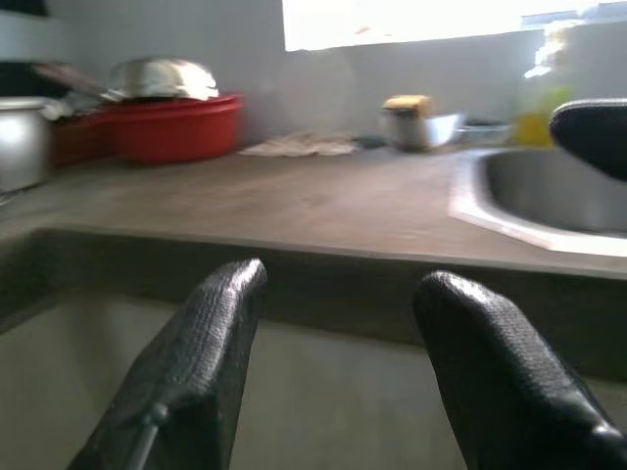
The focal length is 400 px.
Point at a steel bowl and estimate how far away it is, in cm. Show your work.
Position in the image: (155, 77)
Opposite edges: (112, 77), (213, 79)
Size in the image = sqrt((213 - 112)**2 + (79 - 77)**2) = 101 px
Actual size ~ 18.4 cm
Distance from the camera = focal length * actual size / size in the image = 400 * 18.4 / 101 = 72.9 cm
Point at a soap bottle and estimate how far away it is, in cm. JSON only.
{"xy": [547, 88], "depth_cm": 65.3}
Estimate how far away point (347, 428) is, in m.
0.417
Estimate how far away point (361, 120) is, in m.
0.856
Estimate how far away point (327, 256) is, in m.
0.318
